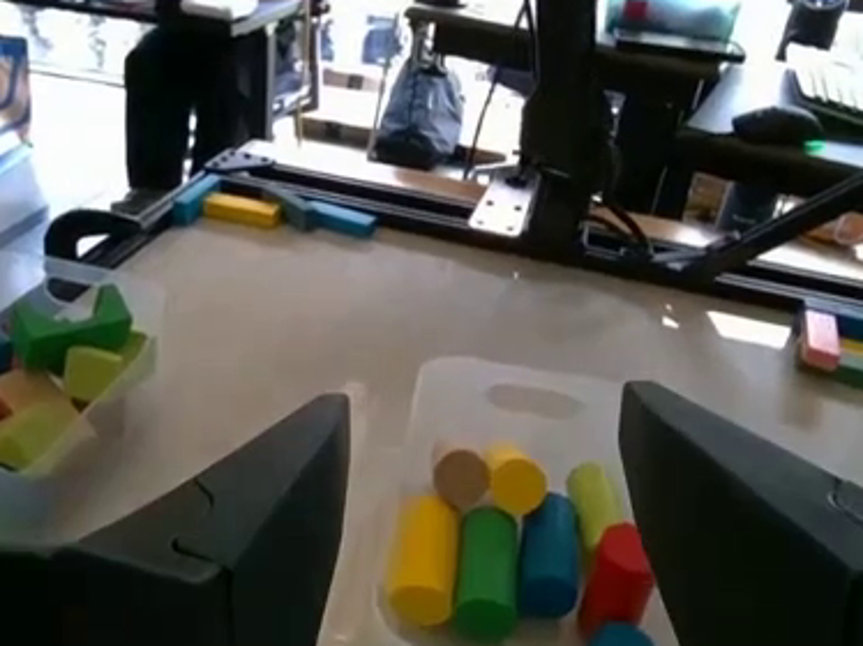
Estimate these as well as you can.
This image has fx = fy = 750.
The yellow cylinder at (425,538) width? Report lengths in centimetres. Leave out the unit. 3.1
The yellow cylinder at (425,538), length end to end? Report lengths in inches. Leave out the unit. 2.5
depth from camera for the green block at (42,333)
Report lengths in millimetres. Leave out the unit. 415
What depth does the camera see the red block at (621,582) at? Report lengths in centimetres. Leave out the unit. 33.9
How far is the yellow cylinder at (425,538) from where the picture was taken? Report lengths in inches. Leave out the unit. 14.9
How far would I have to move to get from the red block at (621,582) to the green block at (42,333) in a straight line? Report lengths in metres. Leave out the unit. 0.327
